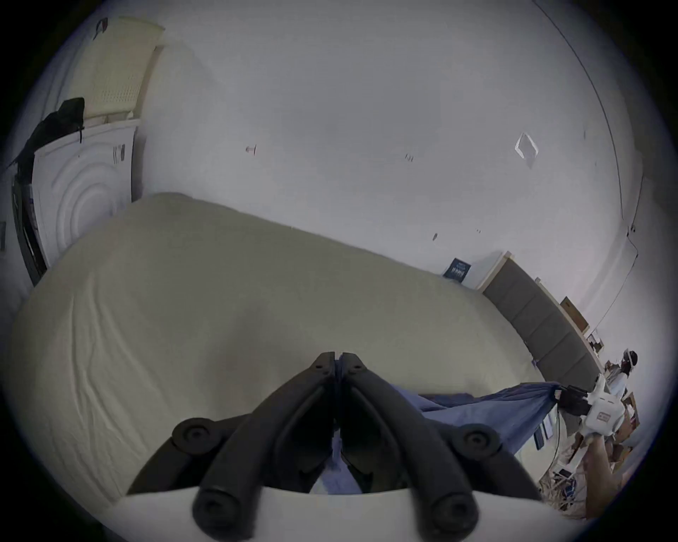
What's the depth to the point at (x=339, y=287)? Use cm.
61.3 cm.
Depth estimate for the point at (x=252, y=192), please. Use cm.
Close to 77.6 cm.
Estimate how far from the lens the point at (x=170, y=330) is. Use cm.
Maybe 28.1 cm.
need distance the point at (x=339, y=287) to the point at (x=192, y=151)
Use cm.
~87.5 cm
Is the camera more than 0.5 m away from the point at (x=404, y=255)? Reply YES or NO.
YES
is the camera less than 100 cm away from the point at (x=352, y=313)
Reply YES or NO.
YES
